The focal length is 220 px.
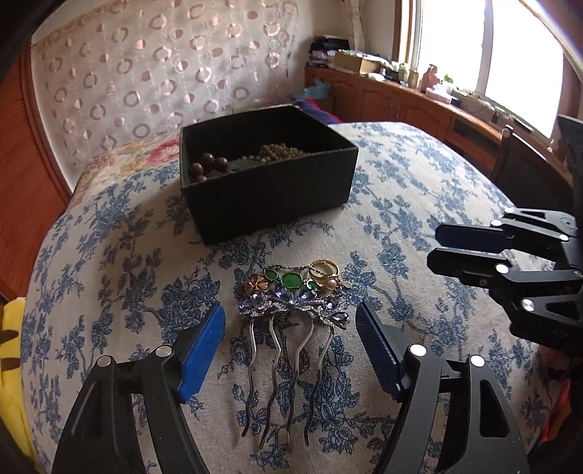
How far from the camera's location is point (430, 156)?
0.915 ft

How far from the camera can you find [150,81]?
45.72 inches

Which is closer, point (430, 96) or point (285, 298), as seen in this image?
point (285, 298)

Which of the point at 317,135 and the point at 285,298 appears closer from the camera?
the point at 285,298

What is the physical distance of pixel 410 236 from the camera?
0.572 feet

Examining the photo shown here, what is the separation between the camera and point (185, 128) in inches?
7.48

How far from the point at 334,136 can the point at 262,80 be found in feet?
6.730

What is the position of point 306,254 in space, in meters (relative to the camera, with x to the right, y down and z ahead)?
(0.011, 0.004, 0.162)

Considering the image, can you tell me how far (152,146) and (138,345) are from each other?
1.253m

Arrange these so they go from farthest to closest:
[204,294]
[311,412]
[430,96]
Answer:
[430,96]
[204,294]
[311,412]

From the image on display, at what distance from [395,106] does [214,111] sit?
1.506m

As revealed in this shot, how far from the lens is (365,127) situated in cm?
32.6

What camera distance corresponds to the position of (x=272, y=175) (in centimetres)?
14.1

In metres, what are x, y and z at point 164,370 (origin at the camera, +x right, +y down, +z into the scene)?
(-0.044, 0.043, 0.061)

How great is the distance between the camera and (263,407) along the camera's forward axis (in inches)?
3.85

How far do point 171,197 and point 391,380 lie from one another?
0.782ft

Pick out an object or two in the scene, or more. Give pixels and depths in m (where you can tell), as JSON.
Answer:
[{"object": "blue-flowered cloth", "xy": [400, 204], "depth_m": 0.201}, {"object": "gold ring", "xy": [324, 269]}, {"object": "black box", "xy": [269, 175], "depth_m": 0.140}, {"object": "jewelled hair comb", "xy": [291, 310], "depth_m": 0.125}]

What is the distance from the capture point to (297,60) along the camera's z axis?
1.584 metres
